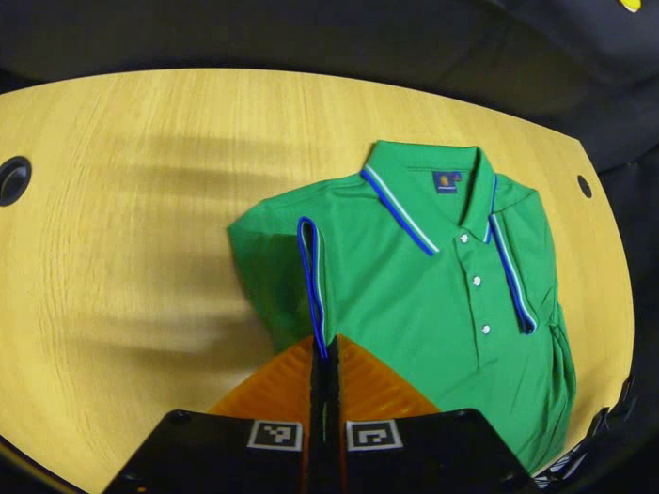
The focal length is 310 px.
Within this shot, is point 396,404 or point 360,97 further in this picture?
point 360,97

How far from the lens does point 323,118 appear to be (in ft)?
0.855

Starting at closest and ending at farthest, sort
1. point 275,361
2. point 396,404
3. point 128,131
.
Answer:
1. point 396,404
2. point 275,361
3. point 128,131

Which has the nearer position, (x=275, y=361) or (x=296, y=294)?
(x=275, y=361)

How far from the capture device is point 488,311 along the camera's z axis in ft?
0.807

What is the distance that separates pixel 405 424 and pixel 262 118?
10.49 inches

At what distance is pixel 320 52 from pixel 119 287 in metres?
0.304

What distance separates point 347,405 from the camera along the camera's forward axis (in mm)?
89

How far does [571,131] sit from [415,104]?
0.446m

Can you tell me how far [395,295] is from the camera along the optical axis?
0.735 ft

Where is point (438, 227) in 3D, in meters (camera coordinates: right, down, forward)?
(0.096, -0.018, 0.251)

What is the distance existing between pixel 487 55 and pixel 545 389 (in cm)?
45.0

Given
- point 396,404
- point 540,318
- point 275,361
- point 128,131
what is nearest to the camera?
point 396,404

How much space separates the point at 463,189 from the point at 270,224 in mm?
202

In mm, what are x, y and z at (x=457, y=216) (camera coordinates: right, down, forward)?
(123, -31, 270)

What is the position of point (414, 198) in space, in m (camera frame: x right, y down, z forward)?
(0.074, -0.047, 0.251)

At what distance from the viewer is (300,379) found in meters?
0.108

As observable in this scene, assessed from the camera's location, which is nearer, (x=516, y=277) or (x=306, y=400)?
(x=306, y=400)

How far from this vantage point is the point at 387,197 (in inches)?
9.62

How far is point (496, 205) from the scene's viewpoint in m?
0.290

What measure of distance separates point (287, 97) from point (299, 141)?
0.064 metres

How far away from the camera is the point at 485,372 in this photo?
22.6 cm

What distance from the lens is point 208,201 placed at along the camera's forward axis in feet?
0.674
